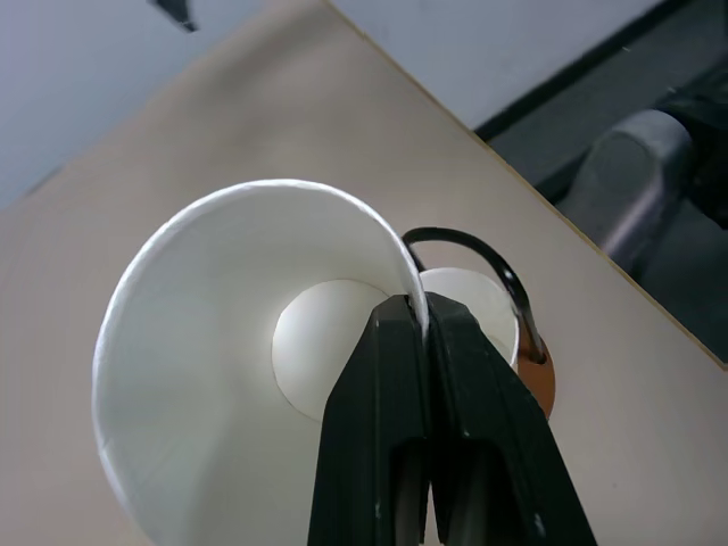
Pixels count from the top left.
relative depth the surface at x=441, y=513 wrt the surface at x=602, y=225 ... -383 mm.
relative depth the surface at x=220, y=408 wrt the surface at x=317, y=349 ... -28 mm.
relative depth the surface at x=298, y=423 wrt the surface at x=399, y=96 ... -257 mm.
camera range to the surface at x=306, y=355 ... 152 mm.
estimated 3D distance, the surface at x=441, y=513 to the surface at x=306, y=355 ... 91 mm.
